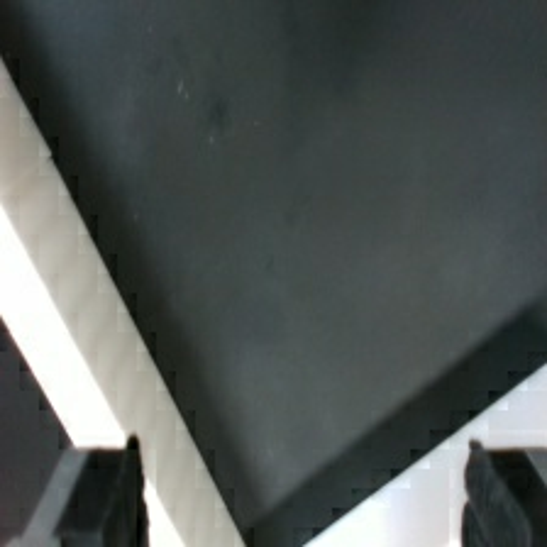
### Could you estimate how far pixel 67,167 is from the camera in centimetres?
15.9 centimetres.

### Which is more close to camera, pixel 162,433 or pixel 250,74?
Pixel 250,74.

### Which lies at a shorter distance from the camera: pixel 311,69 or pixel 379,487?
Pixel 311,69.

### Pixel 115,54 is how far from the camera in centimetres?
14.7 centimetres.

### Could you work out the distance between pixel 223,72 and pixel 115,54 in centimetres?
4.1 centimetres.

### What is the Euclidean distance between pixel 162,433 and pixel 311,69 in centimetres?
10.6 centimetres.

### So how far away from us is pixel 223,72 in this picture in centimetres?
14.5 centimetres.

